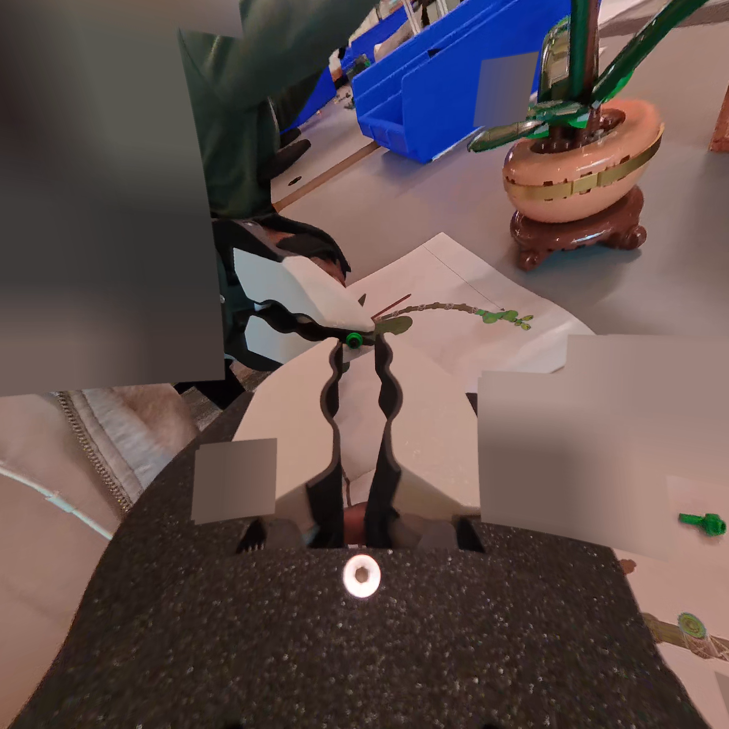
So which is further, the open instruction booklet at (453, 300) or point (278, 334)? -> The open instruction booklet at (453, 300) is further away.
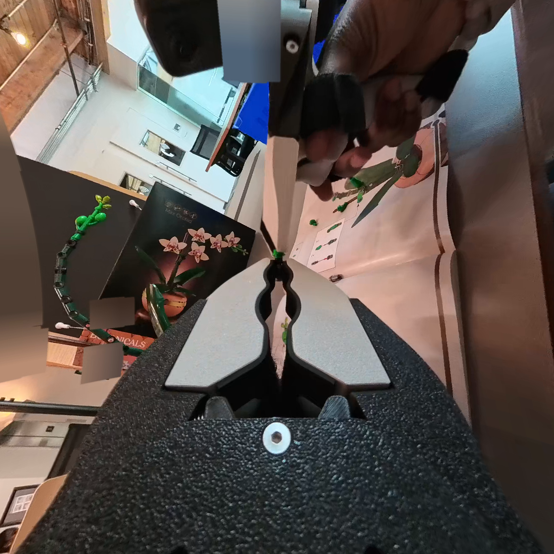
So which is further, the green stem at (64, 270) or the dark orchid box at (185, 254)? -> The dark orchid box is further away.
